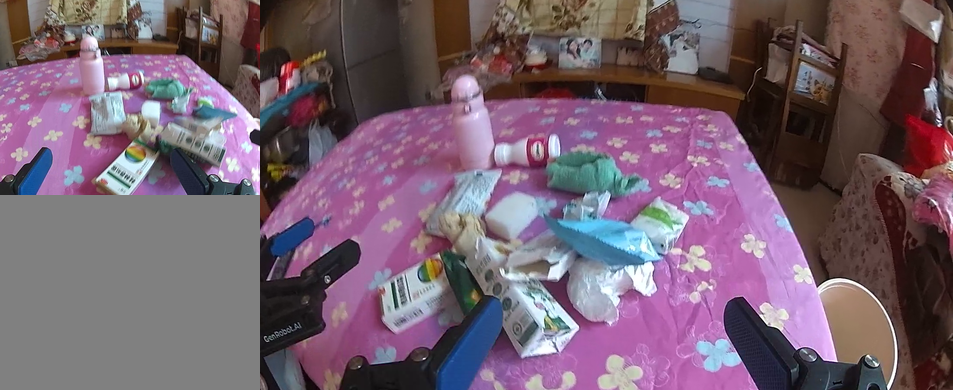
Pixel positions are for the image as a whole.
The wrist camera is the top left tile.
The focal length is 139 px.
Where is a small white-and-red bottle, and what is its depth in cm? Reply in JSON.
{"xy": [126, 82], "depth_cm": 40.2}
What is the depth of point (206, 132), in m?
0.178
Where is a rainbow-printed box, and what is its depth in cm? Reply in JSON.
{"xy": [128, 168], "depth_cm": 18.9}
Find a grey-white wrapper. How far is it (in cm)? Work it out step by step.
Position in the image: (107, 113)
Edge pixels: (91, 114), (124, 112)
Span in the image = sqrt((124 - 91)**2 + (114 - 112)**2) = 33 px
Real span ~ 7.7 cm
Depth = focal length * real span / span in the image = 139 * 7.7 / 33 = 32.4 cm
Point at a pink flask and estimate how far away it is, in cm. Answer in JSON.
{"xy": [91, 68], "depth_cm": 35.3}
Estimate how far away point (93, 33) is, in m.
1.389
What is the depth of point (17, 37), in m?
1.374
